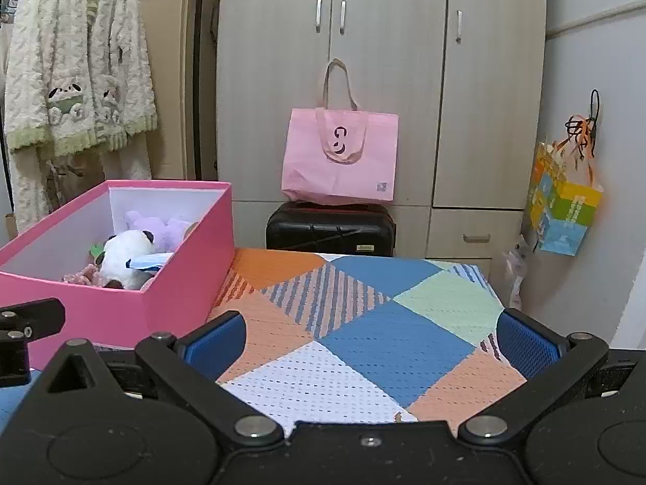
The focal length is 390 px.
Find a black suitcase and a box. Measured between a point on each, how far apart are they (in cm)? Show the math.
Black suitcase: at (332, 229), depth ≈ 105.2 cm
Box: at (177, 271), depth ≈ 30.9 cm
Offset in the image plane ≈ 7.2 cm
Depth offset = 105.2 - 30.9 = 74.3 cm
Straight-line distance = sqrt(offset in the image plane^2 + depth offset^2) = sqrt(7.2^2 + 74.3^2) = 74.6 cm
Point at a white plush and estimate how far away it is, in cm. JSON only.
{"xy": [128, 252], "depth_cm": 38.3}
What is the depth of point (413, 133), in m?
1.197
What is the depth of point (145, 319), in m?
0.243
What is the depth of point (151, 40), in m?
1.110
